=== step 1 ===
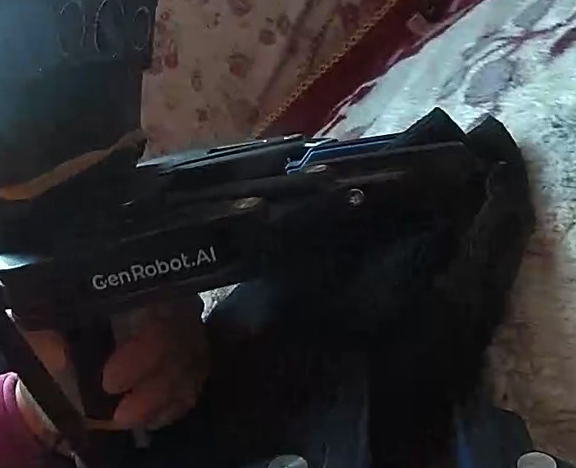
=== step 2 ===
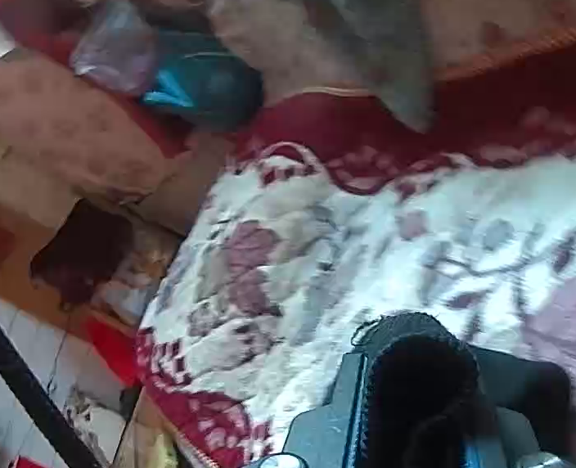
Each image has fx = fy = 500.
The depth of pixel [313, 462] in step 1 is 8 cm.
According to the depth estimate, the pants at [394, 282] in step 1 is 13 cm from the camera.
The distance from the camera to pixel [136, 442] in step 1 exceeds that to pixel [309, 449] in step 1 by 9 cm.
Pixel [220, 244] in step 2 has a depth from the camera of 69 cm.
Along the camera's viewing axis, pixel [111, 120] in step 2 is 152 cm out.
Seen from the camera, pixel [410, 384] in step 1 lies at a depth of 11 cm.
